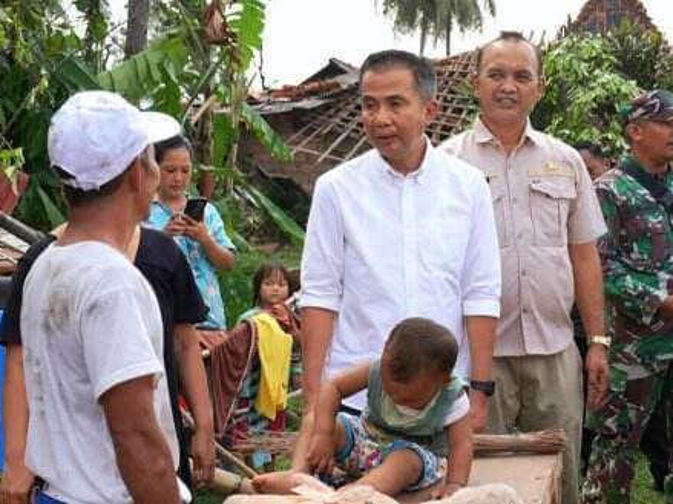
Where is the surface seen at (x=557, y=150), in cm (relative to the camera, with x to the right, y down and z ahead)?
(82, -38, 546)

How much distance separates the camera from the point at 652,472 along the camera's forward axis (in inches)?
312

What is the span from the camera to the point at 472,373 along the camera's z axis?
15.6 ft

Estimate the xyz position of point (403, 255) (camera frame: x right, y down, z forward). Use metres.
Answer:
(0.21, 0.01, 4.55)

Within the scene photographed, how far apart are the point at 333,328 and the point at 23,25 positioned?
5238 mm

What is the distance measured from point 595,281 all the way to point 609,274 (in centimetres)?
59

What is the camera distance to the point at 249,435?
20.6ft

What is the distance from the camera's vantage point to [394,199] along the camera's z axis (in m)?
4.64

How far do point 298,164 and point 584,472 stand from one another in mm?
14980

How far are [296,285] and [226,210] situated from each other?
81.2 inches

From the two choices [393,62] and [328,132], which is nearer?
[393,62]

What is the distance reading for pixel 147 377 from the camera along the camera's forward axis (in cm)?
294

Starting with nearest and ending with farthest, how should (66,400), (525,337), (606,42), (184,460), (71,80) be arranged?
(66,400) < (184,460) < (525,337) < (71,80) < (606,42)

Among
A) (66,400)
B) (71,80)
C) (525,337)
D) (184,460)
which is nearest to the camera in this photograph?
(66,400)

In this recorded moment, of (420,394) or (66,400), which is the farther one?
(420,394)

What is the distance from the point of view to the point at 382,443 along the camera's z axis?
14.3 ft

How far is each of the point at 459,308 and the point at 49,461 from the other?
1.88 metres

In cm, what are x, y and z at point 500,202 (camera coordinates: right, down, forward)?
(60, -18, 539)

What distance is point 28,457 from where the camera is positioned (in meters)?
3.15

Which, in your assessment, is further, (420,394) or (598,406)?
(598,406)

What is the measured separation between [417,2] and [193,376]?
52.8m

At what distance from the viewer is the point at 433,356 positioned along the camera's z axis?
4089 millimetres

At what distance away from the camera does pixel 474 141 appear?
17.9 feet
